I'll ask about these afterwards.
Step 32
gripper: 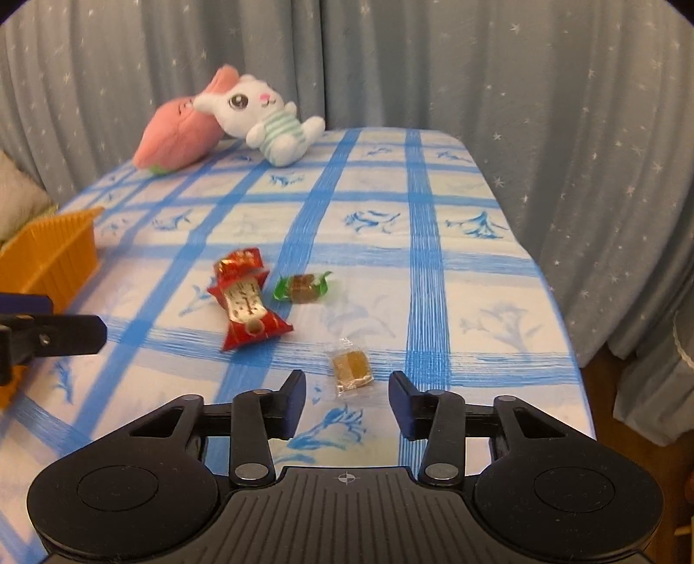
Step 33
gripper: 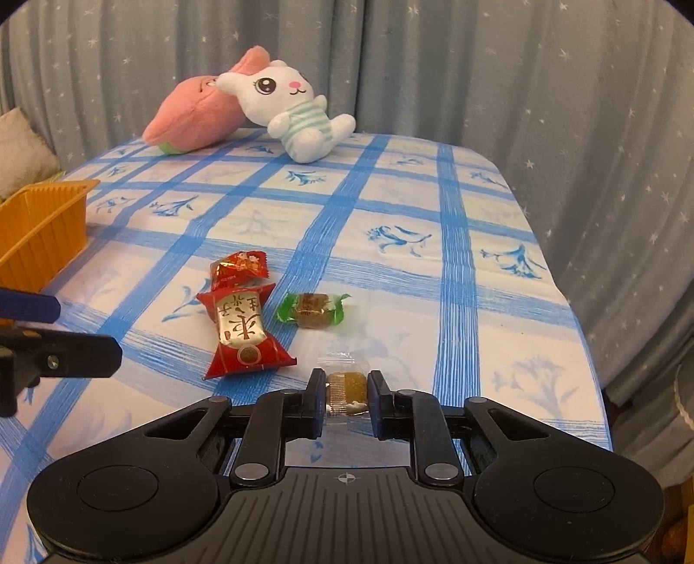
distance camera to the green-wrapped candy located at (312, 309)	20 cm.
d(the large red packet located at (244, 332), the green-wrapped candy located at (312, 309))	5 cm.
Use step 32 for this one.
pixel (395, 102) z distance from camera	59 cm.
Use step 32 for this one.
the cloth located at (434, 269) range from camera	27 cm.
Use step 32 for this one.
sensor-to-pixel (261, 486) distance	5 cm.
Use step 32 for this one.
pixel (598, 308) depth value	82 cm.
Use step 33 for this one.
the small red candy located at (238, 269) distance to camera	22 cm.
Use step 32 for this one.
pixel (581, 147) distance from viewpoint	61 cm.
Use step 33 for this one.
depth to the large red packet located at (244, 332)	17 cm.
